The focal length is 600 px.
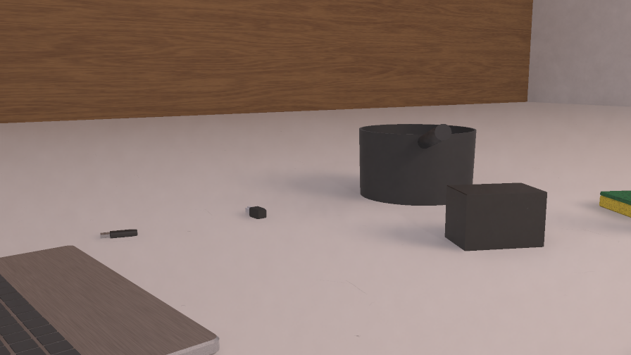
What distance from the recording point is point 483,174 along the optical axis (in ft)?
4.162

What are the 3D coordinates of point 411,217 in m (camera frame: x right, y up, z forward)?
(0.142, -0.059, 0.894)

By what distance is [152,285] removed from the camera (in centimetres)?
60.9

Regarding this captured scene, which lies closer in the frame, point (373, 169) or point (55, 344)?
point (55, 344)

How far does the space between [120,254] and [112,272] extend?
0.105 meters

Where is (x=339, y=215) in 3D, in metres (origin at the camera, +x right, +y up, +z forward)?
(0.035, -0.057, 0.904)

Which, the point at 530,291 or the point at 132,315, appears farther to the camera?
the point at 530,291

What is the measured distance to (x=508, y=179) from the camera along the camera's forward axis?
1209mm

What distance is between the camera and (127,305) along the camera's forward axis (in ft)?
1.725

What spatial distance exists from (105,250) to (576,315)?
524 mm

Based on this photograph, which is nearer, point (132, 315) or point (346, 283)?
point (132, 315)

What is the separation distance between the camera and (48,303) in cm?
53.1

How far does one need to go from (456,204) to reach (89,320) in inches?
17.48

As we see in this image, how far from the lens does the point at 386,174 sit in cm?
98.2

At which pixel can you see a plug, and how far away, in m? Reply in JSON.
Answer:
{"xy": [119, 234], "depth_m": 0.784}

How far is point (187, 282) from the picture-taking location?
61.7 centimetres

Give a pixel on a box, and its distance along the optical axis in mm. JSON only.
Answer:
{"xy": [495, 216], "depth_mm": 722}

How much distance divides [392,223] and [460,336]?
37.2 centimetres

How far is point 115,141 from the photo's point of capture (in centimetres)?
188.4

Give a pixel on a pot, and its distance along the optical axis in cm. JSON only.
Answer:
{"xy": [415, 162], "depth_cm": 95.8}
